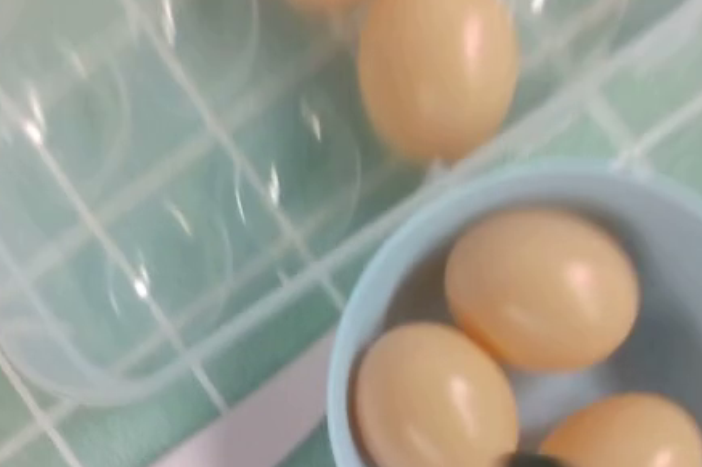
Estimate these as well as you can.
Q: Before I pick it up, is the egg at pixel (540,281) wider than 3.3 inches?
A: no
